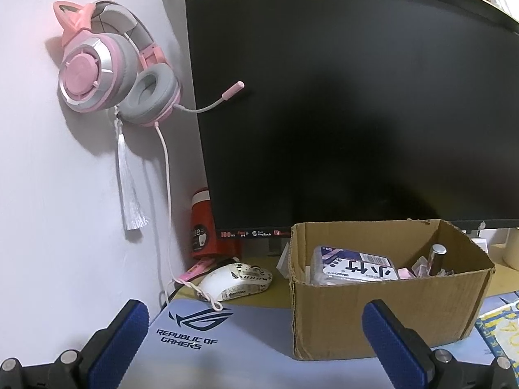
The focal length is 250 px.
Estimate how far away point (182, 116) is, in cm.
49.0
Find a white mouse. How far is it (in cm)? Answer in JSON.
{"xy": [234, 282], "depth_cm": 36.7}
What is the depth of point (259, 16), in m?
0.23
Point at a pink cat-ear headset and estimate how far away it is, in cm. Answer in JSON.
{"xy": [111, 70], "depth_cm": 18.2}
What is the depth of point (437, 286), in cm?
18.0
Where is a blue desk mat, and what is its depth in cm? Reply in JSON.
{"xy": [217, 378], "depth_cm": 23.0}
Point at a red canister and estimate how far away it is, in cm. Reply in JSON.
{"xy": [201, 226], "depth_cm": 48.6}
